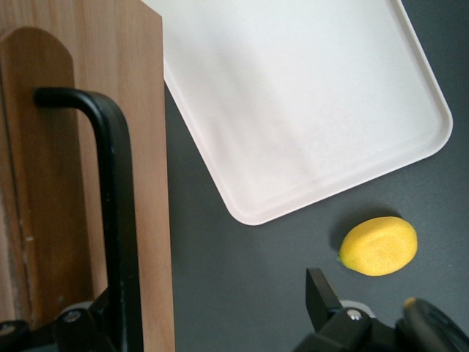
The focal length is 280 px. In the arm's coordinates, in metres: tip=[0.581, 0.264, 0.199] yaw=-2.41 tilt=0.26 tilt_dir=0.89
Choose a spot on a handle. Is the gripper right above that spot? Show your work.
Handle: pixel (116, 205)
Where the gripper would land: (273, 189)
Error right in the image ≈ -0.023 m
Error up in the image ≈ 0.051 m, after correcting for the viewing angle (in raw pixels, the point is below the landing spot)
Image right, in the arm's axes = (cos(yaw), sin(yaw)) = (cos(-2.41), sin(-2.41)) = (-0.744, -0.668)
Image up, in the arm's axes = (-sin(yaw), cos(yaw)) = (0.668, -0.744)
Move = error right × image right + error up × image up = -0.023 × (-0.744, -0.668) + 0.051 × (0.668, -0.744) = (0.051, -0.023) m
Goal = tip + move = (0.581, 0.264) + (0.051, -0.023) = (0.632, 0.241) m
Length of the move = √(0.051² + (-0.023)²) = 0.056 m
Lined up (within 0.02 m)? 0.056 ≥ 0.02, so no
